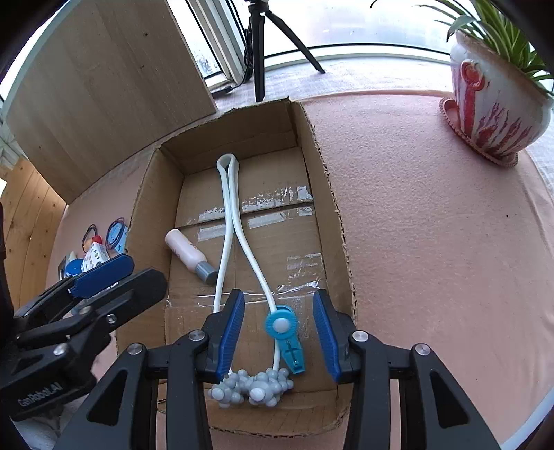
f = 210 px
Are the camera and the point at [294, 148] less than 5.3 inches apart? nope
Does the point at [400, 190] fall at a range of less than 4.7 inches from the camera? nope
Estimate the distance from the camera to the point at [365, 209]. roughly 7 inches
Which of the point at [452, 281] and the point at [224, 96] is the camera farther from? the point at [224, 96]
